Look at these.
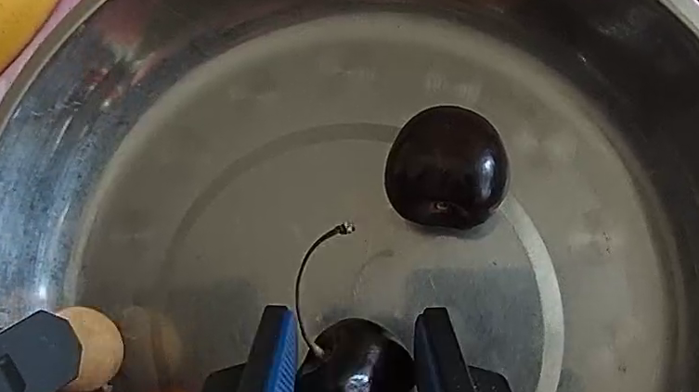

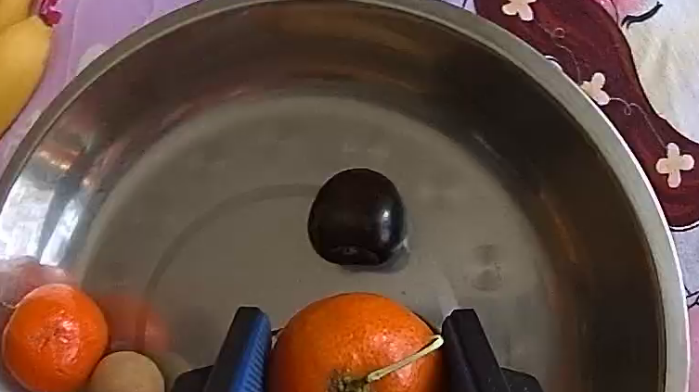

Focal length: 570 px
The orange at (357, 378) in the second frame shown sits 4.1 inches from the camera.
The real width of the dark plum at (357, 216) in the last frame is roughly 1.1 inches.
